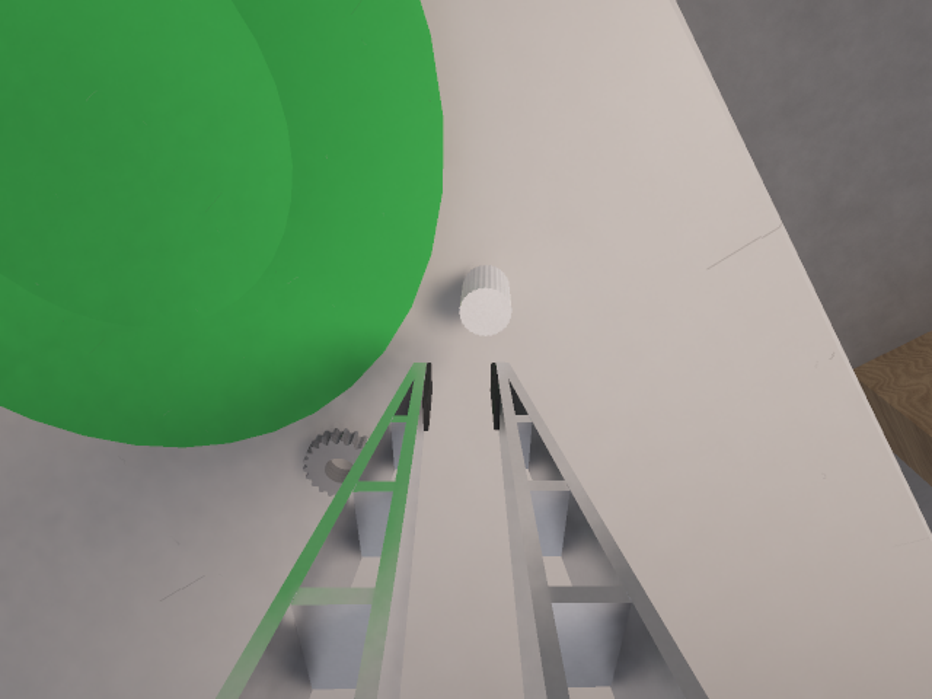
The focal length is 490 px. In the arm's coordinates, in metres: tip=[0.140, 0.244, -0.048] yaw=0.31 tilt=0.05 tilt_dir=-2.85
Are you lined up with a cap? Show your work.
Cap: at (485, 300)
Where the gripper would land: (467, 311)
Error right in the image ≈ 0.007 m
Error up in the image ≈ 0.013 m
Image right, in the arm's axes = (cos(yaw), sin(yaw)) = (cos(0.31), sin(0.31)) = (0.952, 0.305)
Image up, in the arm's axes = (-sin(yaw), cos(yaw)) = (-0.305, 0.952)
Move = error right × image right + error up × image up = 0.007 × (0.952, 0.305) + 0.013 × (-0.305, 0.952) = (0.003, 0.015) m
New position = tip + move = (0.140, 0.244) + (0.003, 0.015) = (0.143, 0.259) m
Distance to move = √(0.003² + 0.015²) = 0.015 m
Lined up (within 0.02 m)? 0.015 < 0.02, so yes
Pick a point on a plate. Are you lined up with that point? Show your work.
Plate: at (208, 208)
Where the gripper would land: (467, 311)
Error right in the image ≈ -0.086 m
Error up in the image ≈ 0.038 m
Image right, in the arm's axes = (cos(yaw), sin(yaw)) = (cos(0.31), sin(0.31)) = (0.952, 0.305)
Image up, in the arm's axes = (-sin(yaw), cos(yaw)) = (-0.305, 0.952)
Move = error right × image right + error up × image up = -0.086 × (0.952, 0.305) + 0.038 × (-0.305, 0.952) = (-0.093, 0.010) m
New position = tip + move = (0.140, 0.244) + (-0.093, 0.010) = (0.047, 0.254) m
Distance to move = √((-0.093)² + 0.010²) = 0.094 m
Lined up (within 0.02 m)? 0.094 ≥ 0.02, so no
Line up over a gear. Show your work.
Gear: at (326, 450)
Where the gripper would land: (467, 311)
Error right in the image ≈ -0.058 m
Error up in the image ≈ -0.060 m
Image right, in the arm's axes = (cos(yaw), sin(yaw)) = (cos(0.31), sin(0.31)) = (0.952, 0.305)
Image up, in the arm's axes = (-sin(yaw), cos(yaw)) = (-0.305, 0.952)
Move = error right × image right + error up × image up = -0.058 × (0.952, 0.305) + (-0.060) × (-0.305, 0.952) = (-0.037, -0.075) m
New position = tip + move = (0.140, 0.244) + (-0.037, -0.075) = (0.103, 0.169) m
Distance to move = √((-0.037)² + (-0.075)²) = 0.084 m
Lined up already (within 0.02 m)? 0.084 ≥ 0.02, so no
